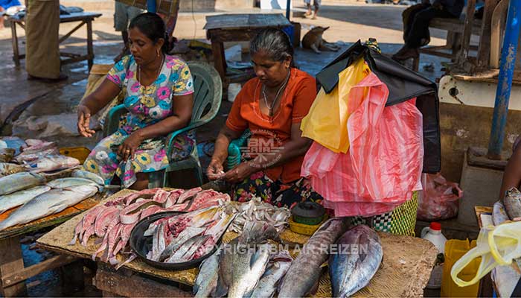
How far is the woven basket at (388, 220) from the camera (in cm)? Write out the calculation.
Endpoints: (351, 218), (416, 218)
Real span ≈ 36.7 cm
Apparent span = 416 − 351 = 65 px
Focal length ≈ 510 px
Depth = focal length × real span ÷ apparent span = 510 × 36.7 ÷ 65 = 288.0 cm
